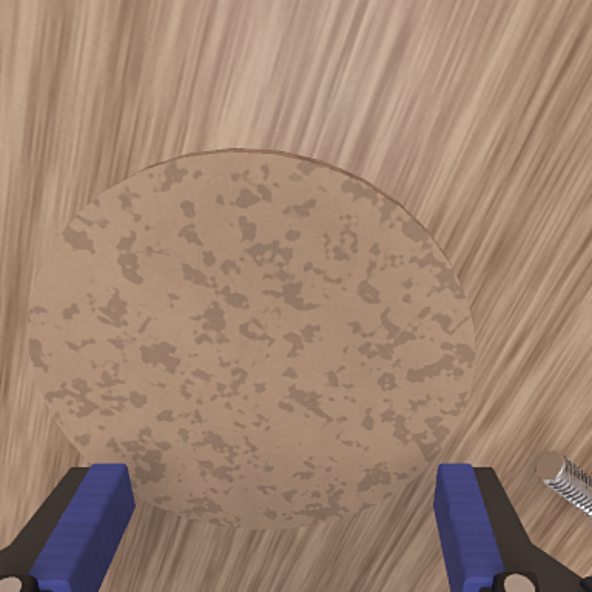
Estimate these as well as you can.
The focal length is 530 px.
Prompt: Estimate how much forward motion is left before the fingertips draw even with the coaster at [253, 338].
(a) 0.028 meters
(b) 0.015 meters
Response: (b)

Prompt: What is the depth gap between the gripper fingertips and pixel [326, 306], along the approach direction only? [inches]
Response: 0.6 inches

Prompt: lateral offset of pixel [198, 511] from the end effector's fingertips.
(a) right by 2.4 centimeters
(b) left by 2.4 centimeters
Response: (b)

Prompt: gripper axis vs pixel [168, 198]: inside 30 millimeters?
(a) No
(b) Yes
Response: (a)

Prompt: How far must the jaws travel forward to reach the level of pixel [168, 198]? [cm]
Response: 1.4 centimeters

